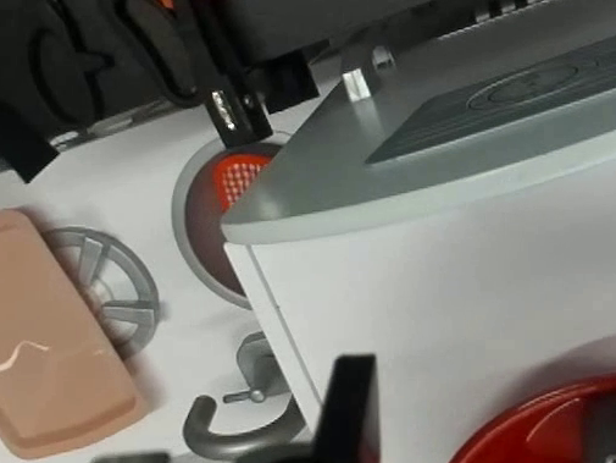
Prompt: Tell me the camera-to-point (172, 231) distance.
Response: 80.7 cm

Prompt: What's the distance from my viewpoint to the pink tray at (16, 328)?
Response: 83.8 cm

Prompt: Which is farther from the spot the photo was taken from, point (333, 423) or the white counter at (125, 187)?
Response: the white counter at (125, 187)

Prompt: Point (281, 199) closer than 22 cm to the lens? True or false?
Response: false

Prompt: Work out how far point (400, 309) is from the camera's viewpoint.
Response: 35.7 cm

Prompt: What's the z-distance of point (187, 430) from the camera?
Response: 70.7 cm

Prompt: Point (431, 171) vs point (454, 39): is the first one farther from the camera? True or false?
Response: false

